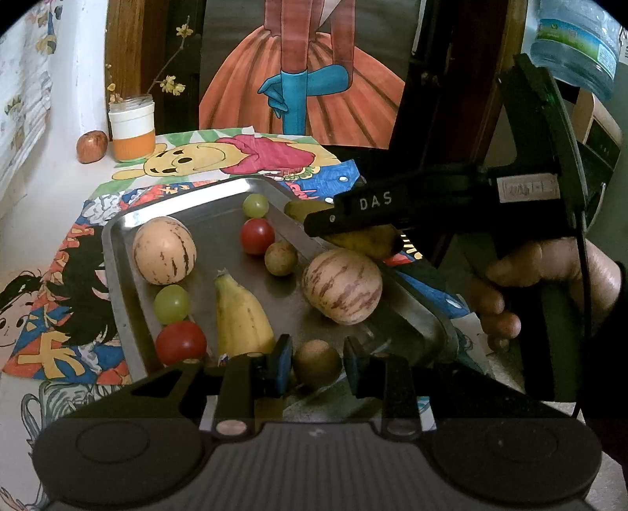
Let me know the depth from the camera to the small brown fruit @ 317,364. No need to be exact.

136 millimeters

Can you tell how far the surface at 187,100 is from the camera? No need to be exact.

615 millimeters

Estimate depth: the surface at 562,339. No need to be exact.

106 millimeters

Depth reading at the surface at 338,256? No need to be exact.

186 millimeters

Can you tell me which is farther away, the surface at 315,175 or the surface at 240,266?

the surface at 315,175

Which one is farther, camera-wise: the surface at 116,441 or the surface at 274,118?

the surface at 274,118

